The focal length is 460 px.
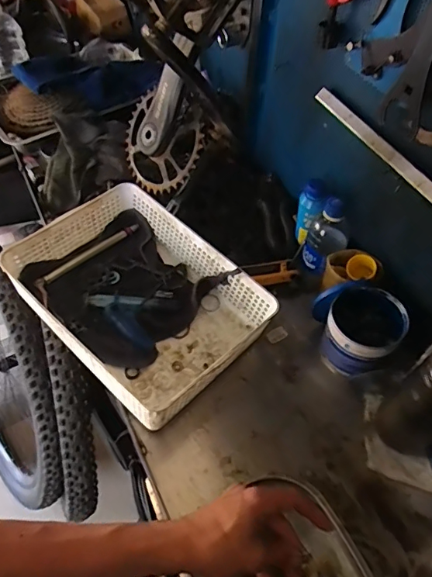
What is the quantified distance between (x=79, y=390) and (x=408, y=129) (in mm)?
697

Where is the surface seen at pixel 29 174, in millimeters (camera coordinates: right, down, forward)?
(-367, -224, 886)

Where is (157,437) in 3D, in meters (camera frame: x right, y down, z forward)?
(-0.079, 0.196, 0.614)

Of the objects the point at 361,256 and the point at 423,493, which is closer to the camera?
the point at 423,493

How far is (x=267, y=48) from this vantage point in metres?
0.74

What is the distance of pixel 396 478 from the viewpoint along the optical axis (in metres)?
0.59

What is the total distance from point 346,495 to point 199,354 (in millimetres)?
261

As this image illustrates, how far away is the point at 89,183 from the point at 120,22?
0.60m

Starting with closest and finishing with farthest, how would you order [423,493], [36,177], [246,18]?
[423,493], [246,18], [36,177]

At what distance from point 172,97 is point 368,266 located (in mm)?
363

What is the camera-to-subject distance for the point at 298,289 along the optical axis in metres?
0.77

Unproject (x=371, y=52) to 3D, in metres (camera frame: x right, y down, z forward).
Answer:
(0.182, -0.278, 0.535)

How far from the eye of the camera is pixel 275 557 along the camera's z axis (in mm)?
448

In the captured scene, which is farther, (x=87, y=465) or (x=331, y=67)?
(x=87, y=465)

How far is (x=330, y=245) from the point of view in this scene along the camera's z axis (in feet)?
2.28

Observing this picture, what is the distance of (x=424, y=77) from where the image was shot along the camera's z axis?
482 millimetres

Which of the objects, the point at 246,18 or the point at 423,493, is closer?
the point at 423,493

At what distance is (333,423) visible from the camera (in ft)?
2.09

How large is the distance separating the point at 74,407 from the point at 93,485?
0.618 ft

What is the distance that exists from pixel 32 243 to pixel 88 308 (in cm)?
12.4

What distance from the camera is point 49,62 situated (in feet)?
2.99

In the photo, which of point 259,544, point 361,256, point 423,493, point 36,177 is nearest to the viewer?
point 259,544

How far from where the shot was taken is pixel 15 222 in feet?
3.70
